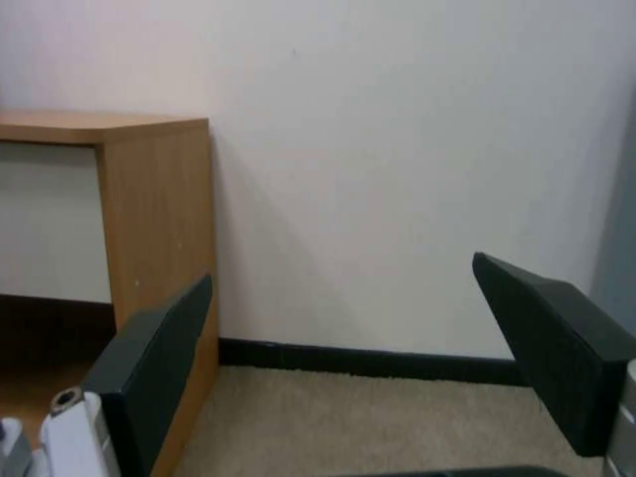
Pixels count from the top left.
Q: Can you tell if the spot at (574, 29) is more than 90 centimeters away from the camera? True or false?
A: false
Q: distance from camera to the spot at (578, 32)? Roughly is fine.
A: 59 centimeters or so.
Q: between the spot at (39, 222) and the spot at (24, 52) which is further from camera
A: The spot at (24, 52) is deeper.
